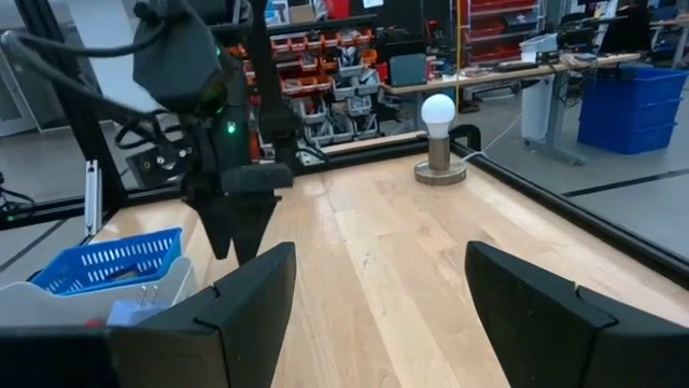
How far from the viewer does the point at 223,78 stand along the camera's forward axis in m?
0.294

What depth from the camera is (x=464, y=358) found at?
30.2 cm

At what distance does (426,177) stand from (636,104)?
9.594 feet

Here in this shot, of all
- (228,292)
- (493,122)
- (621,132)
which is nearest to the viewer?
(228,292)

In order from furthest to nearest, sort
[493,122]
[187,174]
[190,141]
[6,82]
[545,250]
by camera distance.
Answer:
[6,82] > [493,122] > [545,250] > [187,174] > [190,141]

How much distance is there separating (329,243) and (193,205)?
0.660 ft

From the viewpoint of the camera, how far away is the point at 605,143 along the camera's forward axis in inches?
115.28

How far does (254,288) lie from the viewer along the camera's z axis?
2.85 inches

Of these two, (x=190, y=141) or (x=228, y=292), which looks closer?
(x=228, y=292)

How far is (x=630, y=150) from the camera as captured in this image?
2.772 metres

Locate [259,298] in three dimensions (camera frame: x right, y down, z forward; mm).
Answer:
(-19, 22, 75)

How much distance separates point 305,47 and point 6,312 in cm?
214.9

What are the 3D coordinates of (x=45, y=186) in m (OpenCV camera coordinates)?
(-2.868, -0.078, 3.281)

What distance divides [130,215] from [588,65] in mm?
2888

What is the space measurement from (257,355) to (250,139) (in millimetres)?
307

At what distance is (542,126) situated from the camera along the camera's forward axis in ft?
10.182

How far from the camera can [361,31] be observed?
223.4cm

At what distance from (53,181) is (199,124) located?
4175 millimetres

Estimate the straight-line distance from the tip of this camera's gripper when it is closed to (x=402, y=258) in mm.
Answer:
352

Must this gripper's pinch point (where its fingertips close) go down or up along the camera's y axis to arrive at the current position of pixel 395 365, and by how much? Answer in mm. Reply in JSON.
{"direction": "down", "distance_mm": 131}

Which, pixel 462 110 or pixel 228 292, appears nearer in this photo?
pixel 228 292

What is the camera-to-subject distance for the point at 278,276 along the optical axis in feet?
0.282

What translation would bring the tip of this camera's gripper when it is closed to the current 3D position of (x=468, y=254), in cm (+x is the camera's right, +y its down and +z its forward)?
(2.6, -0.1, -0.5)

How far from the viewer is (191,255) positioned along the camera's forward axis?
518 millimetres

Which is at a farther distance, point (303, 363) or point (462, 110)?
point (462, 110)

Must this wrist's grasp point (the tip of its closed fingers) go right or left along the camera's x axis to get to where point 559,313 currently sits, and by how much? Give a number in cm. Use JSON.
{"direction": "right", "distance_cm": 2.9}

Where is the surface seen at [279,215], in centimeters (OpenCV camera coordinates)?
(-11.7, 3.5, 61.3)
